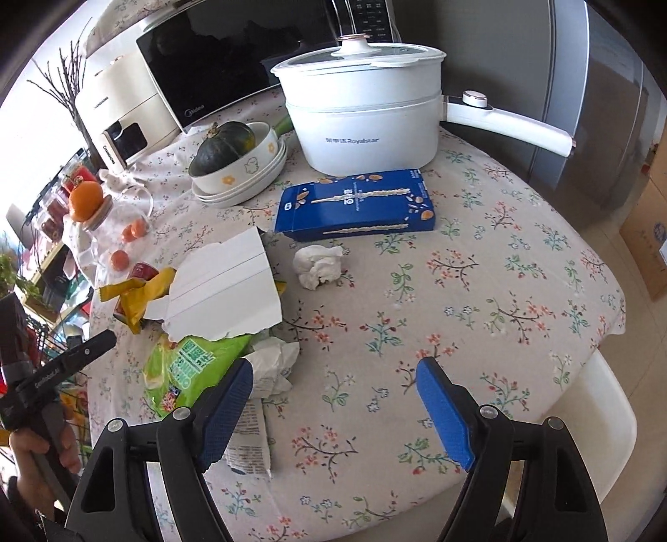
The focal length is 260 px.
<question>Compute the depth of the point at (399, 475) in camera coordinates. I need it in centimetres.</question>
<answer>16.2</answer>
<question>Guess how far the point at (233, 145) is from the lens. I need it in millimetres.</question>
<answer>306</answer>
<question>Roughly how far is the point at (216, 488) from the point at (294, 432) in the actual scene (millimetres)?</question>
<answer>108</answer>
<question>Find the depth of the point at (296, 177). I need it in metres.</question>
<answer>0.372</answer>
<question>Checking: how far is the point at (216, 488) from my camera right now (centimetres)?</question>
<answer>17.7</answer>
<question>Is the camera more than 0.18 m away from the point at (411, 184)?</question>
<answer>yes</answer>
